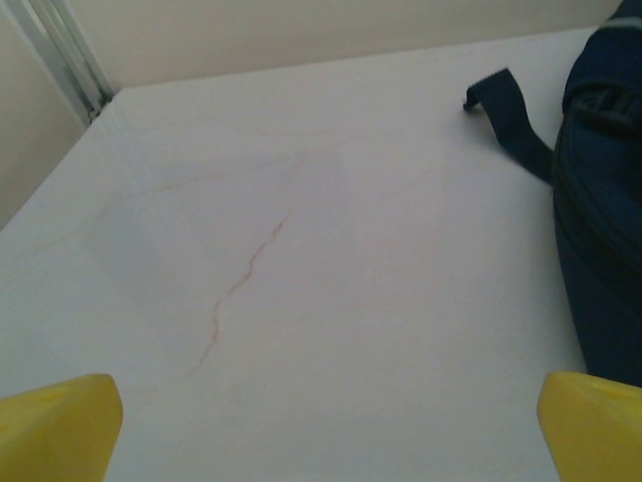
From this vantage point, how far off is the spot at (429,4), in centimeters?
~39.2 cm
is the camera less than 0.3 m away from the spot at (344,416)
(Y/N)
Y
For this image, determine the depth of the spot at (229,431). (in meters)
~0.169 m
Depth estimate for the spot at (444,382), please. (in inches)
~6.7 in
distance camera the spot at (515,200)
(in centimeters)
~23.4 cm
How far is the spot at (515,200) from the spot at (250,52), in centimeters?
~32.4 cm
